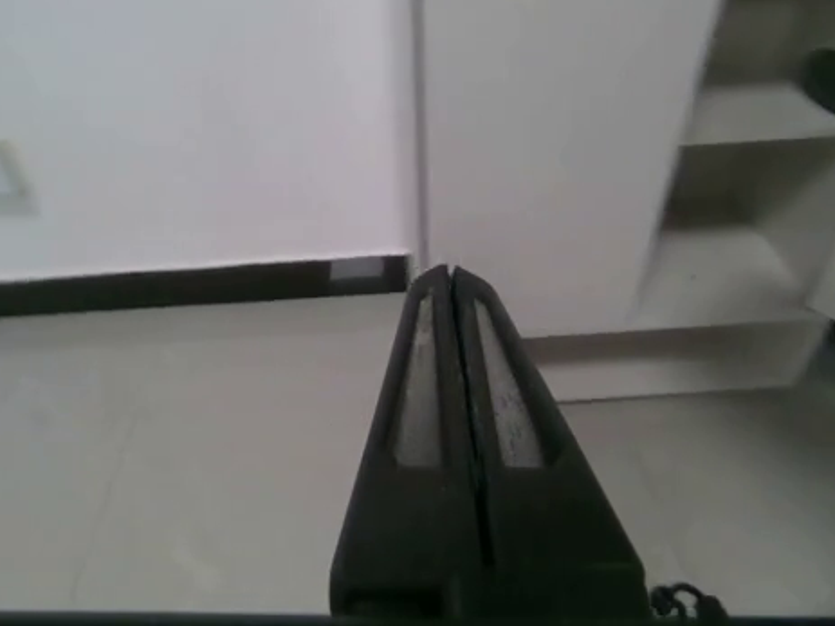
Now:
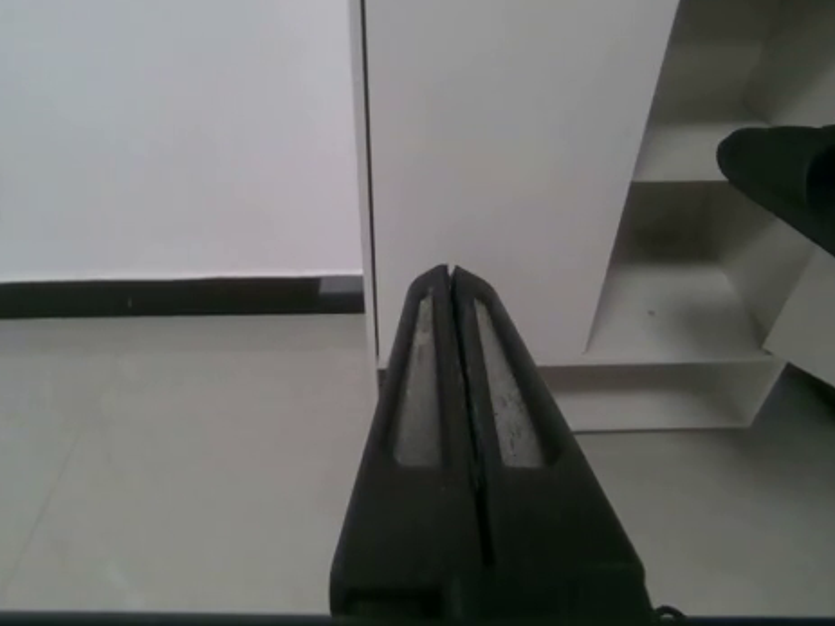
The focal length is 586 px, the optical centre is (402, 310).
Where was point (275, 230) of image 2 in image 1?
[310, 212]
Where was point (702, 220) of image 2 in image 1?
[736, 183]
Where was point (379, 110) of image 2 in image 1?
[431, 86]
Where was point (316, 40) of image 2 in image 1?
[349, 20]
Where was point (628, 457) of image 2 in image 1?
[673, 421]
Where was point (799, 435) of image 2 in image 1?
out of view
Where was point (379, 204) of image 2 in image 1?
[430, 180]
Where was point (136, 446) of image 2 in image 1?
[189, 431]
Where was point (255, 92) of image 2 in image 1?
[288, 76]
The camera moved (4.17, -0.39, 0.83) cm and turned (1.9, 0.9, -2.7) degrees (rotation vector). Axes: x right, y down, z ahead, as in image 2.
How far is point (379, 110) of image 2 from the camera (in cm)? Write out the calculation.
Match in image 1: (431, 86)
Lens distortion: small
With the camera's turn undone = (431, 86) rotated by (-1.9, -0.9, 2.7) degrees = (431, 110)
Parallax in x = 431 - 379 = 52 px
Pixels from centre = 431 - 402 = 29 px
Depth = (focal length * move right - pixels from centre * move ahead) / parallax = (586 * 4.17 - 29 * 0.83) / 52 = (2443.62 - 24.07) / 52 = 2419.55 / 52 = 46.5 cm
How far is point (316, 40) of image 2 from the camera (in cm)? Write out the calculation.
Match in image 1: (349, 20)
Lens distortion: small
With the camera's turn undone = (349, 20) rotated by (-1.9, -0.9, 2.7) degrees = (354, 41)
Parallax in x = 354 - 316 = 38 px
Pixels from centre = 354 - 402 = -48 px
Depth = (focal length * move right - pixels from centre * move ahead) / parallax = (586 * 4.17 - (-48) * 0.83) / 38 = (2443.62 - (-39.84)) / 38 = 2483.46 / 38 = 65.4 cm
